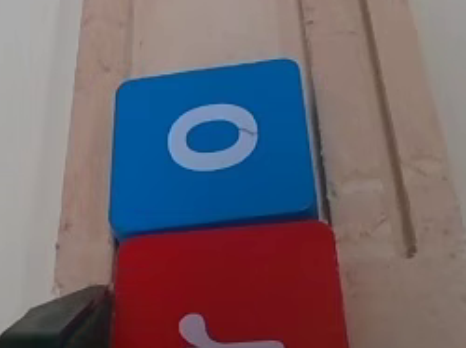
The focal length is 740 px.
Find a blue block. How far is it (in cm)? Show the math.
Position in the image: (211, 144)
Endpoints: (113, 159), (307, 137)
Size in the image = √((307 - 113)² + (159 - 137)²) = 195 px
Real size ≈ 3.1 cm
Distance = focal length × real size / size in the image = 740 × 3.1 / 195 = 11.8 cm
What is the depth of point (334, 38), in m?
0.132
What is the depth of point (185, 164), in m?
0.114
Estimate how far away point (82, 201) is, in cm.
12.1
